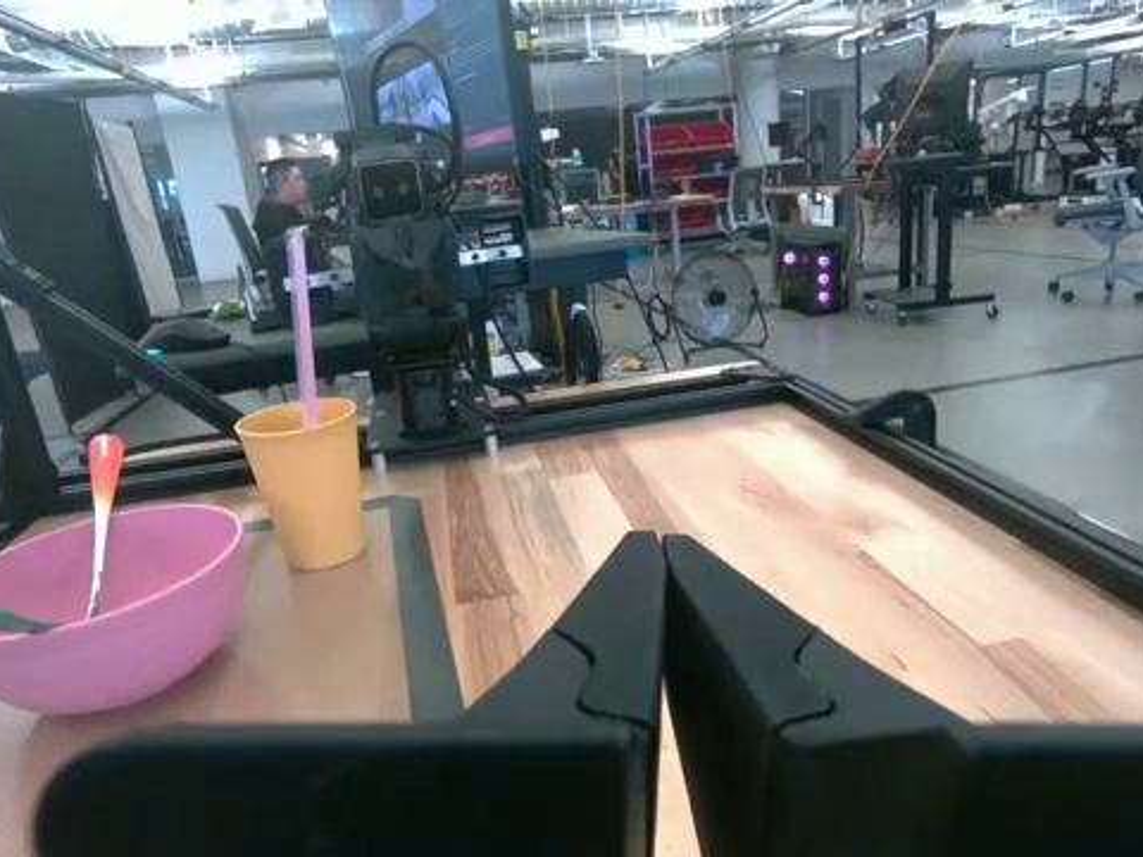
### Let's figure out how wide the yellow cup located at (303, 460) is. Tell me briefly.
Best guess: 64 millimeters.

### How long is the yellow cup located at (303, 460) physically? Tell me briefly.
Somewhere around 121 millimeters.

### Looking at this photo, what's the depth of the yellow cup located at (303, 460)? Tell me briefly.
The yellow cup located at (303, 460) sits about 501 millimeters away.

